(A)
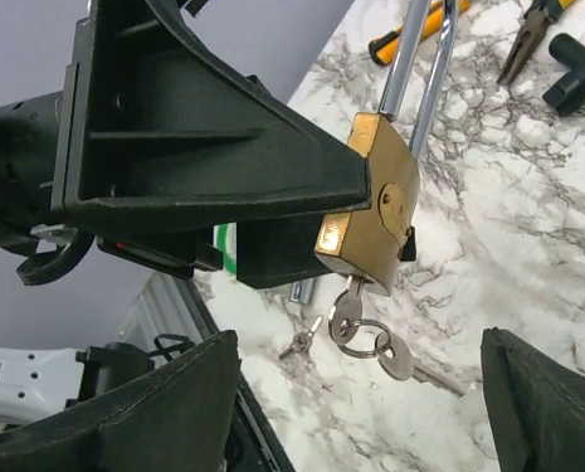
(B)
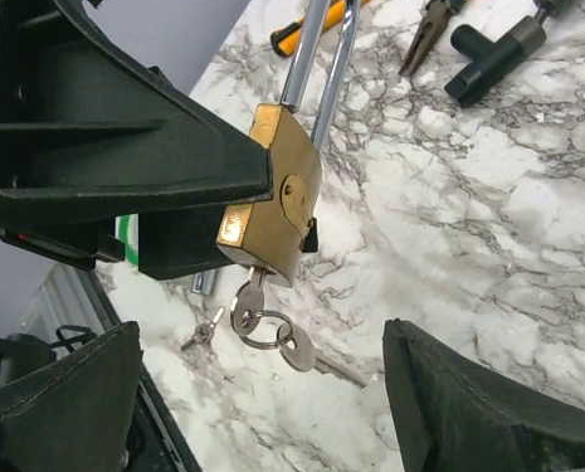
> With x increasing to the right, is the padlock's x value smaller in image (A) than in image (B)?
No.
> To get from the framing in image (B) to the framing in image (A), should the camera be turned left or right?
Left.
